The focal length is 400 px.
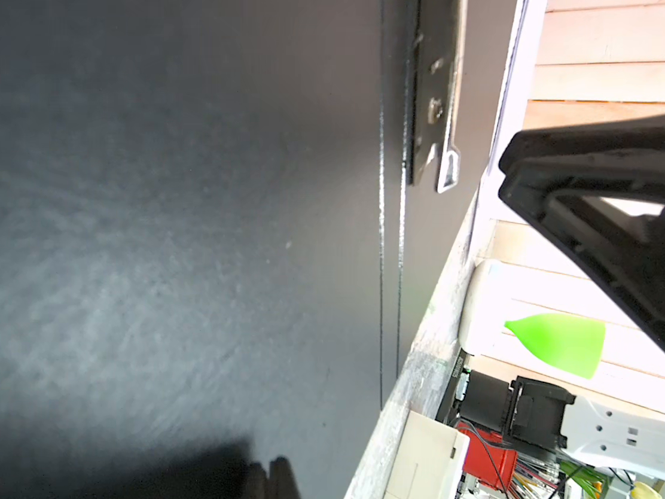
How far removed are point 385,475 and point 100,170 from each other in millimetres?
283

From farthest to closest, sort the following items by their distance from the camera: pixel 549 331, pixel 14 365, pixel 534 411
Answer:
pixel 549 331 > pixel 534 411 > pixel 14 365

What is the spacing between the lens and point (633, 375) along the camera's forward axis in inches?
32.98

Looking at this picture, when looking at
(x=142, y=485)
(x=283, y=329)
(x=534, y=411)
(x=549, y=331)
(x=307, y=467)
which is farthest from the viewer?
(x=549, y=331)

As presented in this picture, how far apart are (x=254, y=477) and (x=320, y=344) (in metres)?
0.040

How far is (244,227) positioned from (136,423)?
3.4 centimetres

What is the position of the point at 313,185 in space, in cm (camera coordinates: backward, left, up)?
(-9.0, 0.5, 1.3)

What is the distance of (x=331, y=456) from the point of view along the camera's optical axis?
0.489ft

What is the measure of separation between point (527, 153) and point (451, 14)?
2.01 inches

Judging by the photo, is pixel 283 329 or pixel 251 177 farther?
pixel 283 329

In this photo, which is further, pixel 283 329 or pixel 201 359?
pixel 283 329

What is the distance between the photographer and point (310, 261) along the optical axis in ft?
0.320

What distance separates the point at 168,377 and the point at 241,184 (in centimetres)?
3.1

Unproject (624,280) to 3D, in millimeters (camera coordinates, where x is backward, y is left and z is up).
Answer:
(-145, -91, -9)

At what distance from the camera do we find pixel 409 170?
0.155 metres

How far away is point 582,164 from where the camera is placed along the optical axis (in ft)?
0.441

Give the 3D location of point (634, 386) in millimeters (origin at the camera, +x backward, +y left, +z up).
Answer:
(-842, -543, -236)

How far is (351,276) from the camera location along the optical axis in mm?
126

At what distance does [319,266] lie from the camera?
10.3cm

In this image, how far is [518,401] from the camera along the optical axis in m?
0.563

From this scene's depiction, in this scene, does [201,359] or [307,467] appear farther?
[307,467]

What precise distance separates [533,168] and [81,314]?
0.448ft

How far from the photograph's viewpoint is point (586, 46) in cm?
68.1
